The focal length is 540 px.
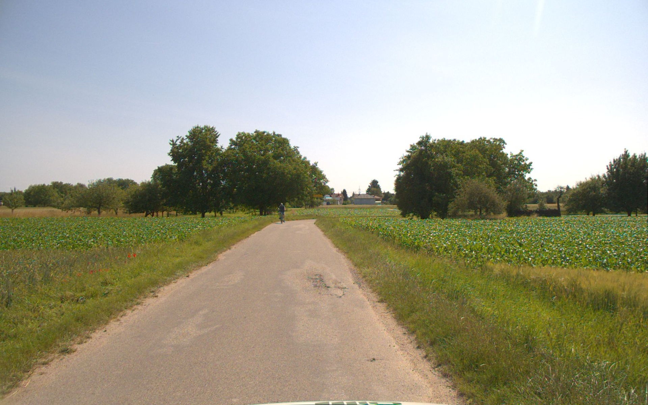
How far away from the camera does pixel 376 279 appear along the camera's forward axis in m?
10.1

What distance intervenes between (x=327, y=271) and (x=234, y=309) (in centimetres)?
461

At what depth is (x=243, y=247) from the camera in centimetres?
1916

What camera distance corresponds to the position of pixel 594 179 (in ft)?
257

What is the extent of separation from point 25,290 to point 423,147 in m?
60.6

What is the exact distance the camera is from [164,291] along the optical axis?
380 inches

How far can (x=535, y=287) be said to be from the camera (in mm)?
9160

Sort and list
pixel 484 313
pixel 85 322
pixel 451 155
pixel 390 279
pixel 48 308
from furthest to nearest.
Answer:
pixel 451 155
pixel 390 279
pixel 48 308
pixel 85 322
pixel 484 313

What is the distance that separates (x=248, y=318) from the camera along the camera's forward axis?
23.3ft

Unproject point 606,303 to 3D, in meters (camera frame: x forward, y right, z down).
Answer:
(7.55, 3.85, 1.37)

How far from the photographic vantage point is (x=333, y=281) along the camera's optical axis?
1069 centimetres

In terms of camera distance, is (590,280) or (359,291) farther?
(359,291)

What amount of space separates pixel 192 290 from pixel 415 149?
62.5 meters

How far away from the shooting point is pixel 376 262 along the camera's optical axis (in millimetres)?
11334

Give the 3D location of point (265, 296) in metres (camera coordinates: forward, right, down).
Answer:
(8.79, -1.03, 1.49)

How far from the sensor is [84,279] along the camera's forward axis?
972cm

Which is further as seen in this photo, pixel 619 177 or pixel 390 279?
pixel 619 177

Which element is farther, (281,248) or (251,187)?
(251,187)

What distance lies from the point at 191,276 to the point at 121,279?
1.73m

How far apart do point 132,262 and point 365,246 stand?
6.38 meters

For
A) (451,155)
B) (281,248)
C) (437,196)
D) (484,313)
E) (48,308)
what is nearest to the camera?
(484,313)

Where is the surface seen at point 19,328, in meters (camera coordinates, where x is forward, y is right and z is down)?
(6.46, -3.67, 1.45)

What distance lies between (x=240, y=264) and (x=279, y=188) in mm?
62788
